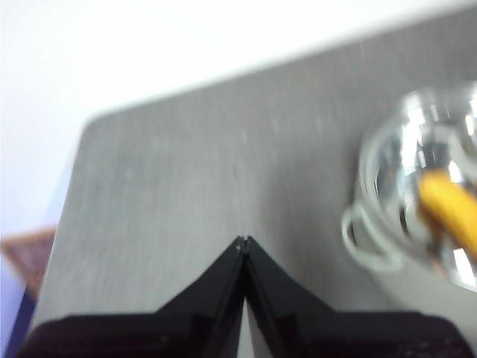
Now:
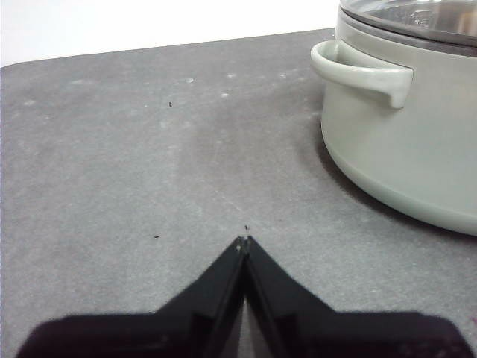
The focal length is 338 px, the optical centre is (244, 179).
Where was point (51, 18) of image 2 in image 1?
[117, 81]
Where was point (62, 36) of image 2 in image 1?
[128, 92]
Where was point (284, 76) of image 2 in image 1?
[317, 125]
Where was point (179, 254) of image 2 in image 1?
hidden
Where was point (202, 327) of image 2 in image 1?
on the gripper
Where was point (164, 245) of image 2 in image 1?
hidden
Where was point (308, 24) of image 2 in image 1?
[335, 38]
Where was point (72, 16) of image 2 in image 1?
[134, 77]
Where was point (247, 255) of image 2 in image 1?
on the gripper
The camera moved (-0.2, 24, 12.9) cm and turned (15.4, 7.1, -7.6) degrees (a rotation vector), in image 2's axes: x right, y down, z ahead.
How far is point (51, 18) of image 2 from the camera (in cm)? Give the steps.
In image 1: (117, 81)
Lens distortion: small
Corrected for the turn = (117, 81) rotated by (-15.4, -7.1, 7.6) degrees = (83, 153)
Parallax in y = 153 - 18 = 135 px
Pixels from centre = 153 - 179 = -26 px
Depth = (focal length × move down - pixels from centre × move ahead) / parallax = (338 × 24 - (-26) × 12.9) / 135 = (8112 - (-335.4)) / 135 = 8447.4 / 135 = 62.6 cm
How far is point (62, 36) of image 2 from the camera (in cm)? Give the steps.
In image 1: (128, 92)
Lens distortion: small
Corrected for the turn = (128, 92) rotated by (-15.4, -7.1, 7.6) degrees = (91, 165)
Parallax in y = 165 - 36 = 129 px
Pixels from centre = 165 - 179 = -14 px
Depth = (focal length × move down - pixels from centre × move ahead) / parallax = (338 × 24 - (-14) × 12.9) / 129 = (8112 - (-180.6)) / 129 = 8292.6 / 129 = 64.3 cm
